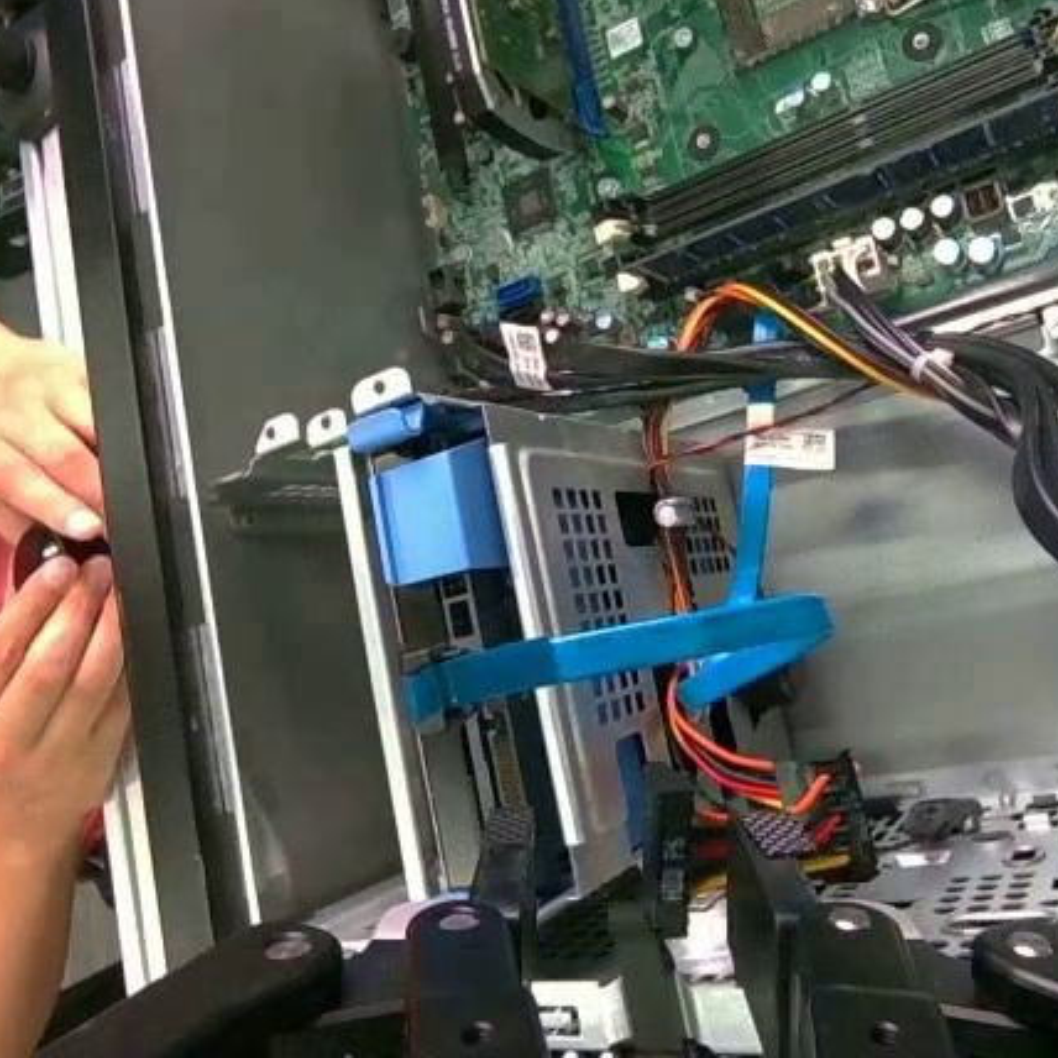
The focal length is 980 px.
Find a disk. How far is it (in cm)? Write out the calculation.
Pixel: (436, 530)
Edges: (376, 524), (497, 504)
Size in pixels = sqrt((497 - 376)^2 + (524 - 504)^2) = 123 px
Actual size ≈ 2.8 cm
Distance from the camera = focal length * actual size / size in pixels = 980 * 2.8 / 123 = 22.3 cm
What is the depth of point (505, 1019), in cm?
9.1
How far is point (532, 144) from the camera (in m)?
0.331
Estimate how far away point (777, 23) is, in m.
0.328
